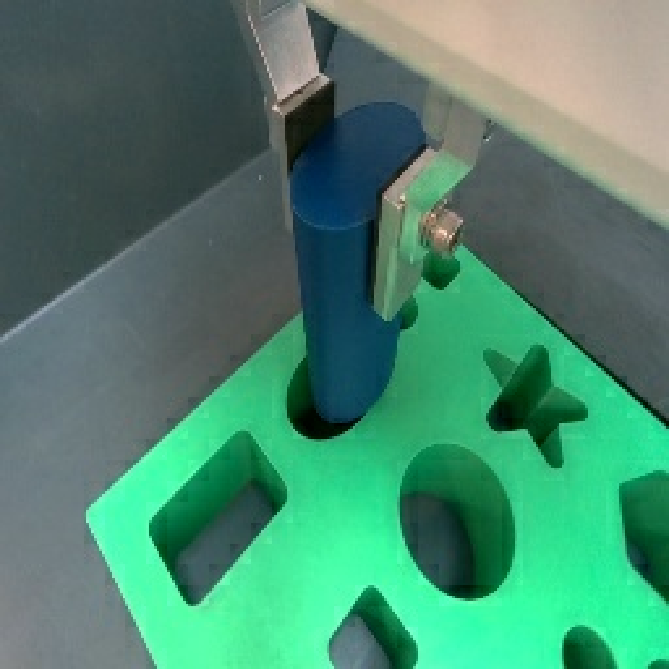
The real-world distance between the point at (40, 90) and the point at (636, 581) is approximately 35.3 cm.
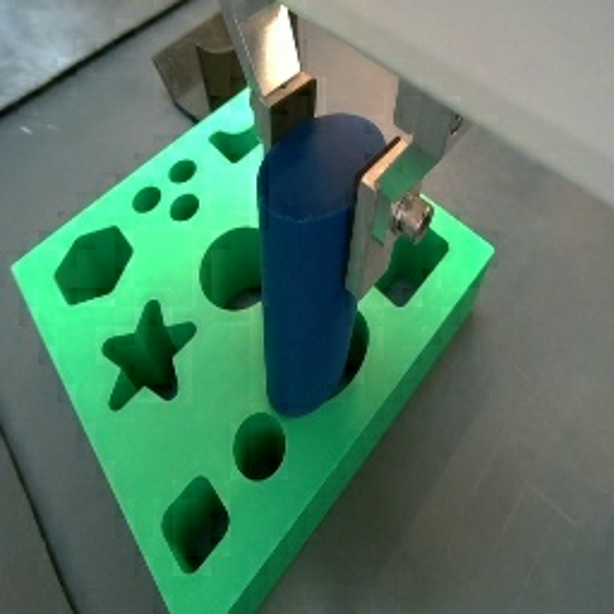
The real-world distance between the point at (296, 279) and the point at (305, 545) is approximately 13.5 cm.
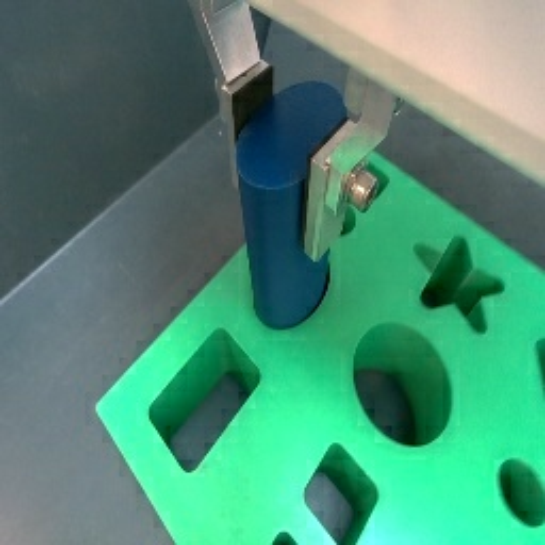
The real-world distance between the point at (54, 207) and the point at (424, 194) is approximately 28.6 cm.
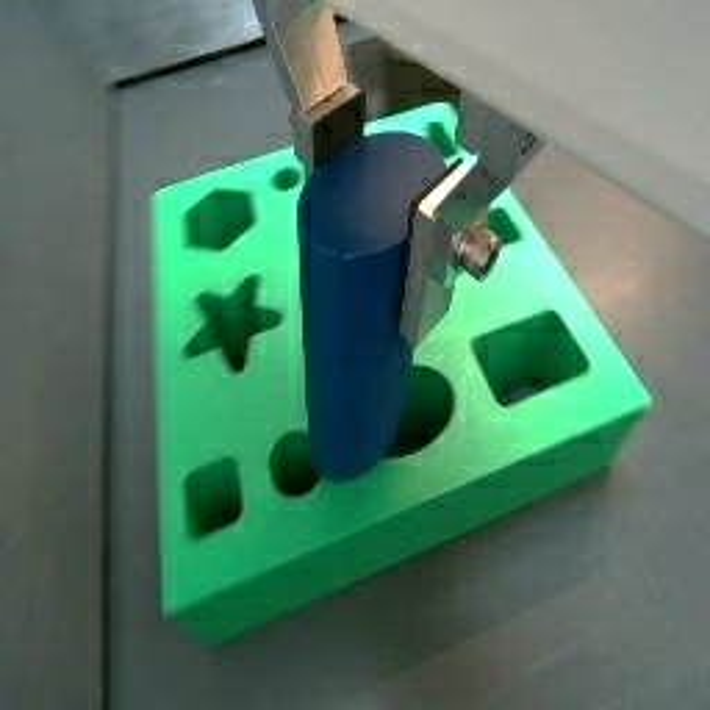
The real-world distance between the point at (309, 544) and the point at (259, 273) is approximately 13.1 cm.
